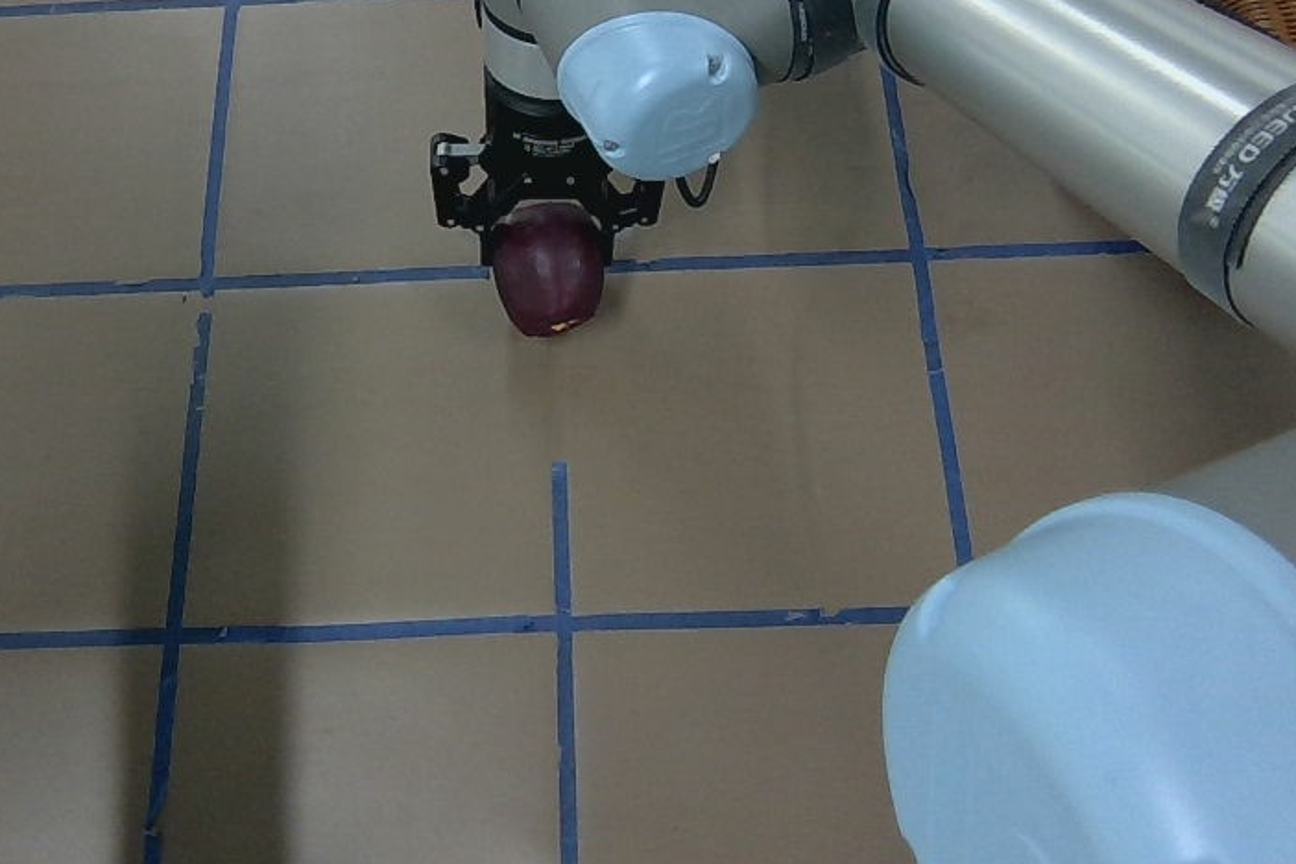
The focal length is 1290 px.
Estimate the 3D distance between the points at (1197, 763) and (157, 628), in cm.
69.5
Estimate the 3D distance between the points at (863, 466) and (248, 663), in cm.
40.1
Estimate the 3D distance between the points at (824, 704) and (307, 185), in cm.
49.0
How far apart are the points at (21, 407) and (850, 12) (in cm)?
60.5
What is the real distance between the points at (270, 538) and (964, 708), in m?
0.62
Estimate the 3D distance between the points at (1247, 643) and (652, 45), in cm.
35.5
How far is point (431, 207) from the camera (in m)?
0.91
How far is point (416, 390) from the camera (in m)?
0.86
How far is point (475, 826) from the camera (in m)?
0.74
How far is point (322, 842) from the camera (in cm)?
74.2
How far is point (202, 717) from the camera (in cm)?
77.4
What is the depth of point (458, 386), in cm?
85.5
